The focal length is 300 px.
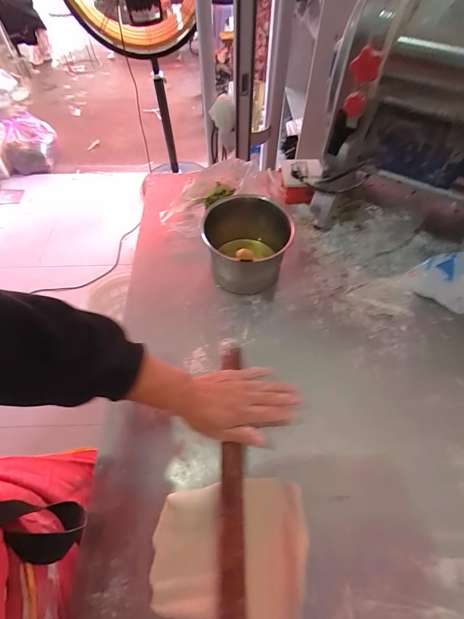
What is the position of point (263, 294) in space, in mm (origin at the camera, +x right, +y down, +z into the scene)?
(59, -29, 569)

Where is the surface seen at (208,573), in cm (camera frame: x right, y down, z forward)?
(-2.7, 30.4, 34.9)

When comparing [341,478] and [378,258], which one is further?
[378,258]

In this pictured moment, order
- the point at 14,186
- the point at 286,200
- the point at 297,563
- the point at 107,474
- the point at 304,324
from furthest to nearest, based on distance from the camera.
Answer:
1. the point at 14,186
2. the point at 286,200
3. the point at 304,324
4. the point at 107,474
5. the point at 297,563

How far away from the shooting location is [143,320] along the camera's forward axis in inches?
20.99

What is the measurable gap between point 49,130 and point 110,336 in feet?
7.812

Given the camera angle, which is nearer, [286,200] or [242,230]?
[242,230]

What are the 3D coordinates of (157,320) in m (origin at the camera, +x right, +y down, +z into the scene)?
(-0.131, 0.019, 0.534)

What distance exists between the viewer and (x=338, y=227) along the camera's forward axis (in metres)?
0.670

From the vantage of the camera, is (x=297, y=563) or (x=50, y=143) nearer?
(x=297, y=563)

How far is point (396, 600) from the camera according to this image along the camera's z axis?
34.8cm

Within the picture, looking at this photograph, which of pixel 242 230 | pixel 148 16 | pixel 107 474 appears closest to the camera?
pixel 107 474

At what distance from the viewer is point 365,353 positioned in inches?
19.79

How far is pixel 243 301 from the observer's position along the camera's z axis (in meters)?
0.562

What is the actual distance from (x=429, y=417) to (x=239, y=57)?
866mm

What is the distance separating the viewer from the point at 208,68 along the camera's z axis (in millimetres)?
841

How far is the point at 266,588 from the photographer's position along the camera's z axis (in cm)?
34.2

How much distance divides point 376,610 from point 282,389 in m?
0.260

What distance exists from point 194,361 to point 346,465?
0.266 metres

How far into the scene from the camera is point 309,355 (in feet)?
1.633

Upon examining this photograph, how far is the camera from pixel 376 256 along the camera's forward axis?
2.009ft

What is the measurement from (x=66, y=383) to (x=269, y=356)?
294mm

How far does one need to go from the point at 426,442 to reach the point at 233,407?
0.931ft
